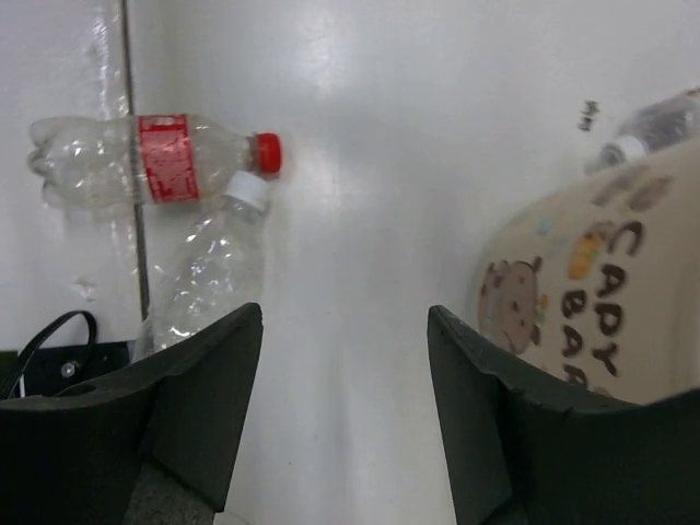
Which is smaller in the real world: the white cap at <246, 186> or the bottle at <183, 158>?
The white cap.
Is the red label narrow enough relative to a 1.7 cm gripper opening? Reply YES or NO.
NO.
In camera-relative terms, what left/right, up/down and forward/back movement carries the red label at <164, 136> to the position of the bottle at <183, 158>?
Right: 1.1 cm; down: 1.4 cm; forward: 0.3 cm.
